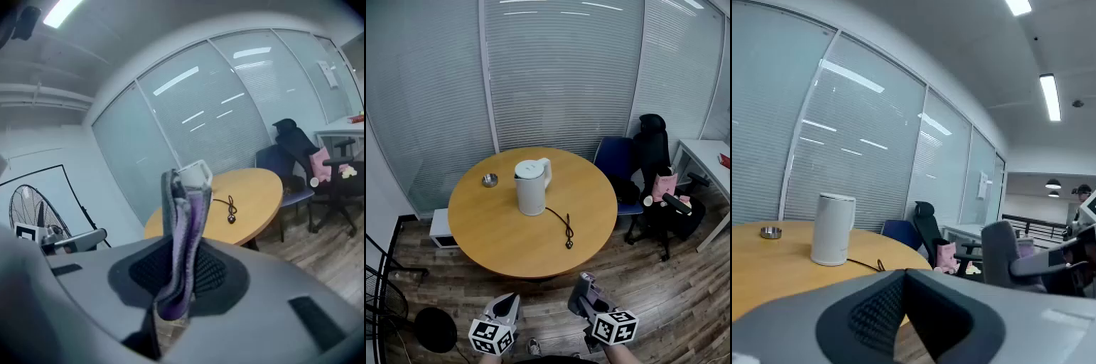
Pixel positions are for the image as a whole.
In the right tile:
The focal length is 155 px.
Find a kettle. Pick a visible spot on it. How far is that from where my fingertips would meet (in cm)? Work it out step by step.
Where the fingertips would meet: pixel (918, 267), depth: about 11.0 cm
Kettle: pixel (832, 229), depth: about 50.8 cm
Forward = object depth - fingertip depth = 50.8 - 11.0 = 39.8 cm
Right of the fingertips: about -27.1 cm
Down from the fingertips: about 6.4 cm
Total distance = sqrt(forward^2 + right^2 + down^2) = sqrt(39.8^2 + (-27.1)^2 + 6.4^2) = 48.6 cm
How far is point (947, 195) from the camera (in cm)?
207.3
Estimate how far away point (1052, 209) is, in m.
4.162
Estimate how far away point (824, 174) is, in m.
1.058
